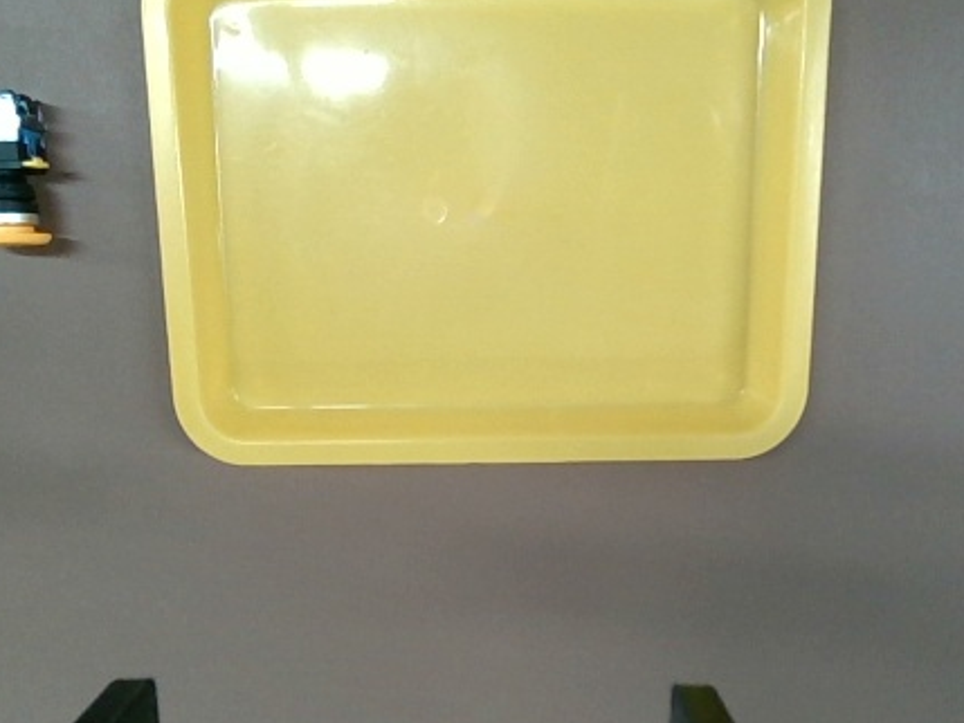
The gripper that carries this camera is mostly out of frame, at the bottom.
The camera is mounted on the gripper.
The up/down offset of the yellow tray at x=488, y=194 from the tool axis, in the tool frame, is 5.0 inches up.
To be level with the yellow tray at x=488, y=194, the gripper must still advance 12.5 inches.
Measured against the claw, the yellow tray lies right.
